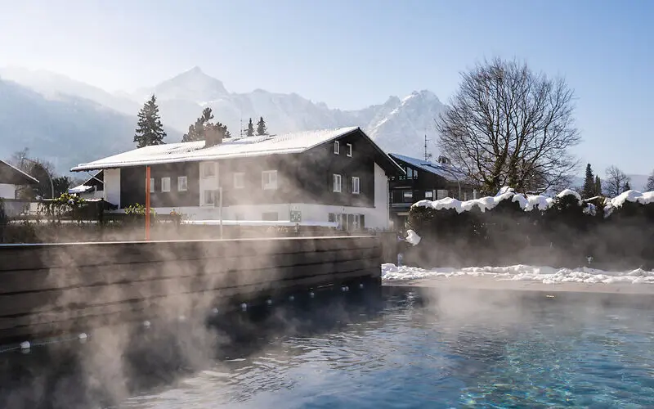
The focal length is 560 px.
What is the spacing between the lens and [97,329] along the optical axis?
6.63 m

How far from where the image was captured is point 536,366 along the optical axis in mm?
5625

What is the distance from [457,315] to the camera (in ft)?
27.9

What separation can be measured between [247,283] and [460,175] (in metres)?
26.3

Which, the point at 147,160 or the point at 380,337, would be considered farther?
the point at 147,160

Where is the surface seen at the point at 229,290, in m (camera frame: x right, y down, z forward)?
(-1.53, 1.35, 8.84)

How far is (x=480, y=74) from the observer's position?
102 feet

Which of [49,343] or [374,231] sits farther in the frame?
[374,231]

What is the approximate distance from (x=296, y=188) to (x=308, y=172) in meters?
1.28

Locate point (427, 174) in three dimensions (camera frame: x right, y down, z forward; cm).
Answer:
(949, -281, 5297)

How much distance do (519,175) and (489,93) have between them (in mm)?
4773

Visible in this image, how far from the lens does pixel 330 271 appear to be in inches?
464

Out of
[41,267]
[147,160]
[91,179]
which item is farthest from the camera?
[91,179]

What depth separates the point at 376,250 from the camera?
45.5 feet

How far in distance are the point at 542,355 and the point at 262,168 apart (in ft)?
85.3

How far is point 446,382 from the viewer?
5.06 m

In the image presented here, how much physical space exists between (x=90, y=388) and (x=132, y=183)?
111ft

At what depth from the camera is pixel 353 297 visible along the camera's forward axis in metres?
10.8

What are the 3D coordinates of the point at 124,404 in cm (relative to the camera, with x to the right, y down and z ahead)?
(-158, 156, 440)

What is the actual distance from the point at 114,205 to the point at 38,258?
3362cm

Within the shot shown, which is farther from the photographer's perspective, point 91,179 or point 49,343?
point 91,179

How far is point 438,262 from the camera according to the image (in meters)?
16.3

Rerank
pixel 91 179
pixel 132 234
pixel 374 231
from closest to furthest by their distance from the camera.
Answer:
pixel 132 234
pixel 374 231
pixel 91 179
